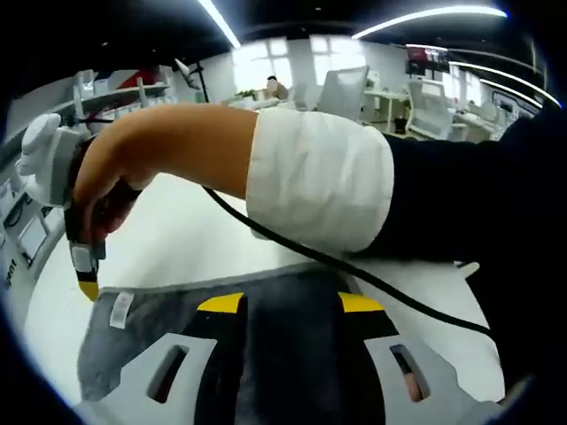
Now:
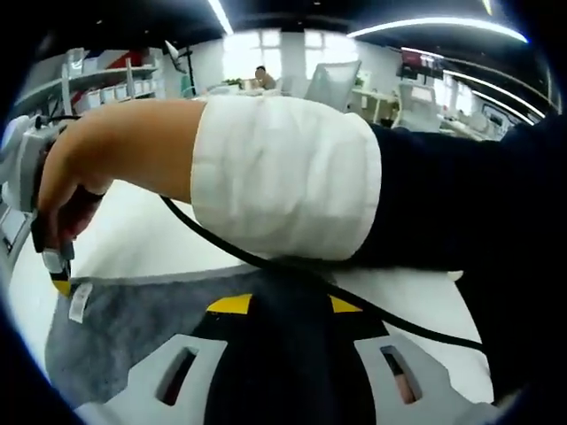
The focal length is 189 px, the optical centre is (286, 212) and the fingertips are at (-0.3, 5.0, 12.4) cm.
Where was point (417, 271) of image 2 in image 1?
[430, 262]
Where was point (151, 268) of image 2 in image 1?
[193, 275]
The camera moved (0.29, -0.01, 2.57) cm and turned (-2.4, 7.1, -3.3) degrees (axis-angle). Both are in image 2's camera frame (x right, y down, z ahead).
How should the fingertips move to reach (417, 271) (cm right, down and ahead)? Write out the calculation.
In image 1: (430, 262)
Lens distortion: too large to triangulate
Depth by eye ~ 13.0 cm
Right of the camera ~ 11.5 cm
Down from the camera ~ 5.2 cm
From the fingertips = (right, down, depth) - fingertips = (11.5, 5.2, 13.0) - (-0.3, 5.0, 12.4) = (11.8, 0.2, 0.6) cm
Is that point where the fingertips would close? no
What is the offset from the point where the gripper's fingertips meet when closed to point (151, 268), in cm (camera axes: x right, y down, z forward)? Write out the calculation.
In image 1: (193, 275)
Lens distortion: too large to triangulate
Depth by eye ~ 13.8 cm
Right of the camera ~ -12.8 cm
Down from the camera ~ 5.3 cm
From the fingertips = (right, down, depth) - fingertips = (-12.8, 5.3, 13.8) - (-0.3, 5.0, 12.4) = (-12.5, 0.3, 1.4) cm
Is that point where the fingertips would close? no
